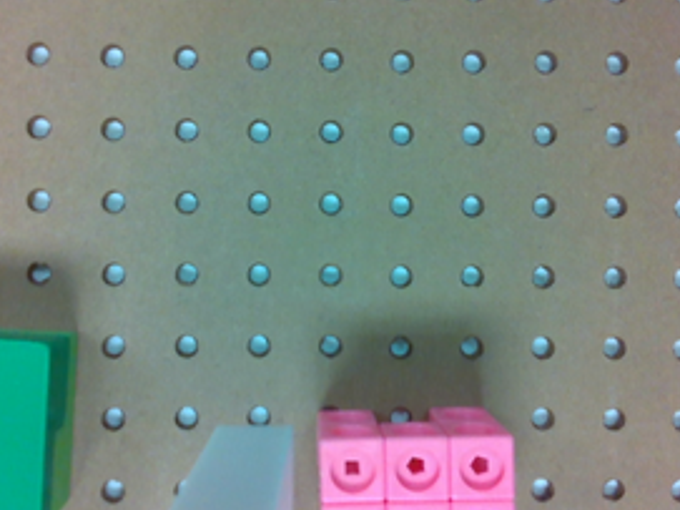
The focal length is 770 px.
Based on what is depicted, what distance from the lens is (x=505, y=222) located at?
0.898 feet

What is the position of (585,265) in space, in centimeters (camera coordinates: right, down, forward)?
(8.7, 0.4, 27.5)

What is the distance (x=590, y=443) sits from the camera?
0.277m

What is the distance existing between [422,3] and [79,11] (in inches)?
4.70

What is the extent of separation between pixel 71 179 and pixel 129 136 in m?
0.025

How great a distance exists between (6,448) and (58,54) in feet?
0.433

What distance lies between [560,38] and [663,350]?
0.116m

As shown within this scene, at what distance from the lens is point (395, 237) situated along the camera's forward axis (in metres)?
0.272

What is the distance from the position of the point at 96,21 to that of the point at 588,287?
196mm

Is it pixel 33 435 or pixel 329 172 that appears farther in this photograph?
pixel 329 172

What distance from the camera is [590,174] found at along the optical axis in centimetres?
27.5

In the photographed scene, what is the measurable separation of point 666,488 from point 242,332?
16.1 cm

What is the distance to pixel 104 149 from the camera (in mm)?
267

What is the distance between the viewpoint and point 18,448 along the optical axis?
23.9 cm

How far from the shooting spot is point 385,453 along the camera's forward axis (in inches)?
9.20

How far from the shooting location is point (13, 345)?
23.8 cm

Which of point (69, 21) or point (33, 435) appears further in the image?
point (69, 21)

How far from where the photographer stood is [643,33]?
10.85 inches

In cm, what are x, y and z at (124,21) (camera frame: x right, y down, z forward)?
(-7.5, -8.1, 26.7)

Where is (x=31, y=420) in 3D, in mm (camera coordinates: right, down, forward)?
(-95, 51, 239)

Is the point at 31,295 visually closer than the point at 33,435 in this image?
No
